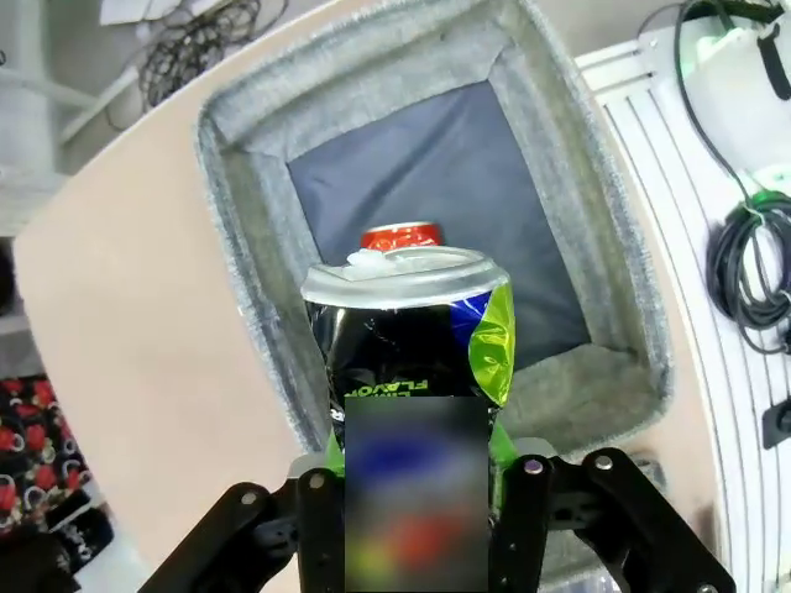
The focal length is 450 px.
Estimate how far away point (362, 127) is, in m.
0.305
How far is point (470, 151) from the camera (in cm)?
29.5
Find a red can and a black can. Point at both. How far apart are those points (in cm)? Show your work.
Red can: pixel (403, 234), depth ≈ 26.3 cm
Black can: pixel (408, 334), depth ≈ 10.5 cm
Gap across the image ≈ 4.8 cm
Depth gap = 26.3 - 10.5 = 15.8 cm
Straight-line distance = sqrt(gap across the image^2 + depth gap^2) = sqrt(4.8^2 + 15.8^2) = 16.5 cm
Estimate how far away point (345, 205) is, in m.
0.311
